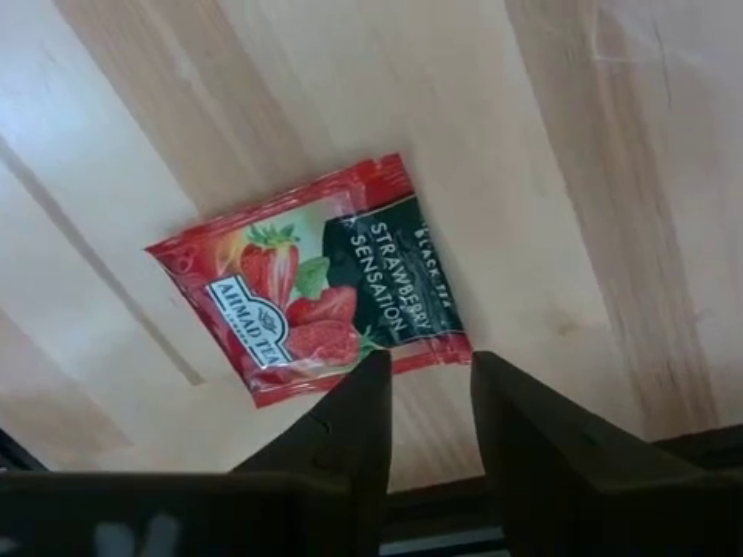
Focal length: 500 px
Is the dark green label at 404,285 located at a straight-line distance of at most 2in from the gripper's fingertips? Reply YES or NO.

YES

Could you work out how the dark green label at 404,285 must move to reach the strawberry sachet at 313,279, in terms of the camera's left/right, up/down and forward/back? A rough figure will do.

left by 1in; up by 0in; forward by 0in

